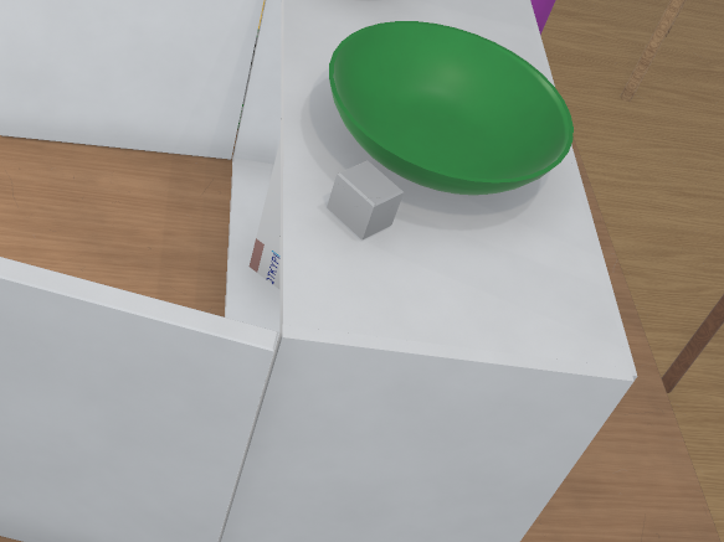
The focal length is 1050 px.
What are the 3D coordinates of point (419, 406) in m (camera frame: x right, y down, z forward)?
(0.032, 0.077, 0.595)

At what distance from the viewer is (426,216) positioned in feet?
2.10

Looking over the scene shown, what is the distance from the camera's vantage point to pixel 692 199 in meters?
2.35

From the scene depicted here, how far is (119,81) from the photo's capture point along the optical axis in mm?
953

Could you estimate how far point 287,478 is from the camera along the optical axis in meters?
0.64

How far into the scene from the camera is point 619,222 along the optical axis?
7.294 feet

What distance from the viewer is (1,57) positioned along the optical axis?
919mm

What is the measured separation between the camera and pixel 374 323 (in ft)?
1.87

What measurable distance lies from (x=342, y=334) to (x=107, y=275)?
0.40 m

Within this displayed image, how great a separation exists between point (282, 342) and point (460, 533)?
0.23 meters

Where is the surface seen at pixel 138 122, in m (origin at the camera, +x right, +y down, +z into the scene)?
(-0.210, -0.140, 0.989)

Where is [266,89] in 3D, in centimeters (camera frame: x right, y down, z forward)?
(-8.8, -16.7, 97.4)

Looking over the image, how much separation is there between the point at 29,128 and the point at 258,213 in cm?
22.8

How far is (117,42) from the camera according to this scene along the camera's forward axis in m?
0.92

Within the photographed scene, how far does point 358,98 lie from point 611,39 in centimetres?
222.2

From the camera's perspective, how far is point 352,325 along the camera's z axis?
56.4 cm
